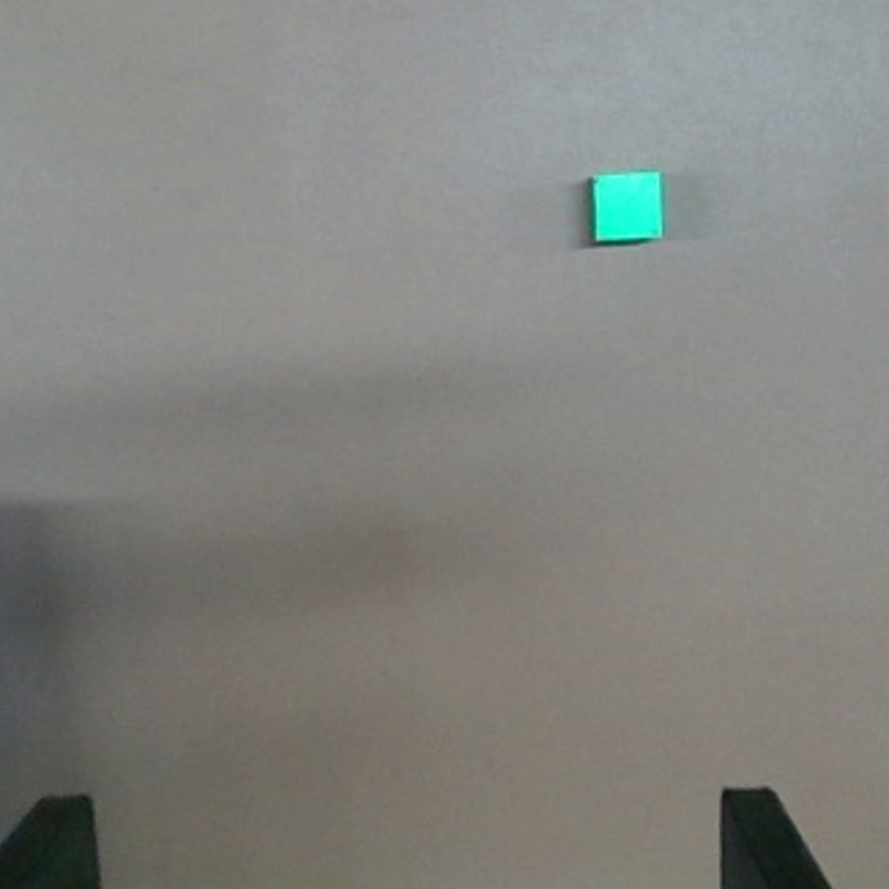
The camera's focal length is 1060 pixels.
[request] By how much, and which way, is the green cube off to the side of the gripper?
[reply] Right by 92 millimetres
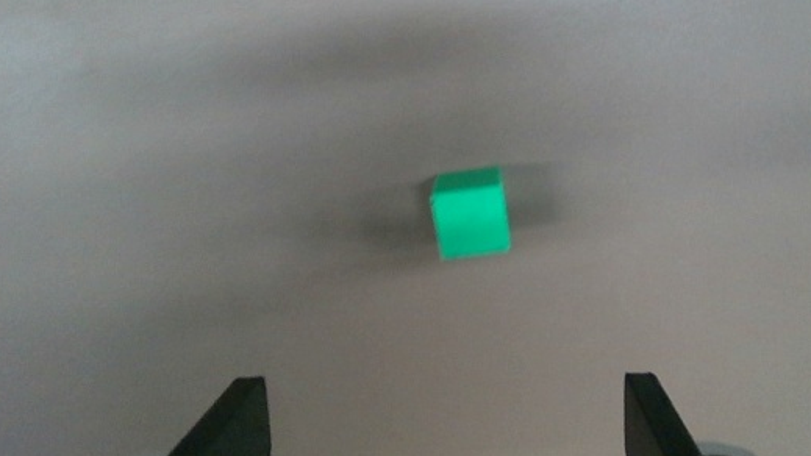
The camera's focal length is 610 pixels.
[request] By how much, and which way, is the green cube off to the side of the gripper?
[reply] Right by 3 millimetres
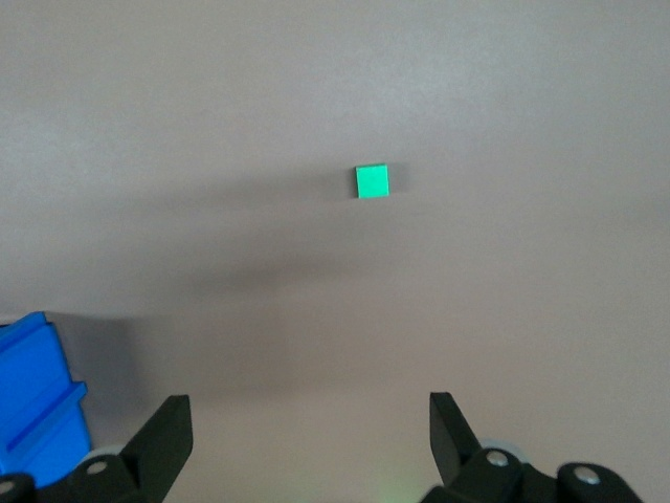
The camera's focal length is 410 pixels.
[request] By how much, and which way, is the green cube off to the side of the gripper?
[reply] Right by 52 millimetres
